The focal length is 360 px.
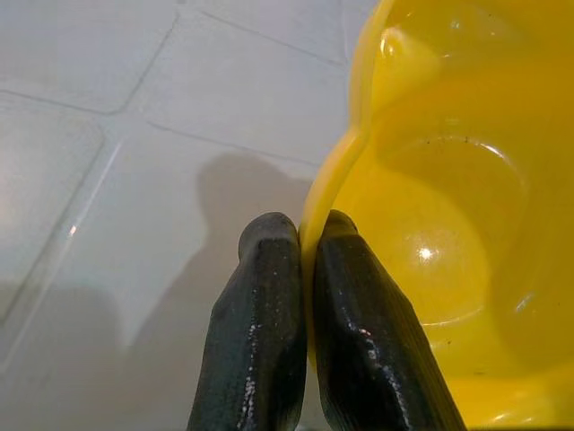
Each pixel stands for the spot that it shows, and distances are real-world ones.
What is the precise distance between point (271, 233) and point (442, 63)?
8.8 cm

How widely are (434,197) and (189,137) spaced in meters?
0.094

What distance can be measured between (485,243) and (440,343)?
0.040m

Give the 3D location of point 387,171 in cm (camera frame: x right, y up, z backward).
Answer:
(3.6, 1.3, -12.9)

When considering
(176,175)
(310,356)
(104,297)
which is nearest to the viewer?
(310,356)

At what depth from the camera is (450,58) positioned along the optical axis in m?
0.118

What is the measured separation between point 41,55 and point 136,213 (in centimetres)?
7.5

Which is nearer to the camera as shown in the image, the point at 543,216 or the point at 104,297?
the point at 104,297

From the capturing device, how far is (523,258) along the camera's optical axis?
0.441 ft

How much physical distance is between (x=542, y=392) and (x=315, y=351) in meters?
0.106

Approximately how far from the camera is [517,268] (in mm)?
135

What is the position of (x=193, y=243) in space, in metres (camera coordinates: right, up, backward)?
(-0.030, -0.011, -0.119)

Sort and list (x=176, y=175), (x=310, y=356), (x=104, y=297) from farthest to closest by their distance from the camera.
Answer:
(x=176, y=175), (x=104, y=297), (x=310, y=356)

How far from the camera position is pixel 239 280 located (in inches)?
2.59

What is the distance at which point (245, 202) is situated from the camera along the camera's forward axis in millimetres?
134

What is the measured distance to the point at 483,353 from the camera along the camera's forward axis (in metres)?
0.133

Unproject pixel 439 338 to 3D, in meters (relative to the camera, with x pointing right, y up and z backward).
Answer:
(0.056, -0.047, -0.131)

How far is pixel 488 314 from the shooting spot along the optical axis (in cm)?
13.5

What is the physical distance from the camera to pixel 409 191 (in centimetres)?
12.9

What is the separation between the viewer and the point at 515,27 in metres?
0.117

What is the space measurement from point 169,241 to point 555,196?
0.137 meters

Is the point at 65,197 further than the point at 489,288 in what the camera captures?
No

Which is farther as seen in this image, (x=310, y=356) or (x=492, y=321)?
(x=492, y=321)
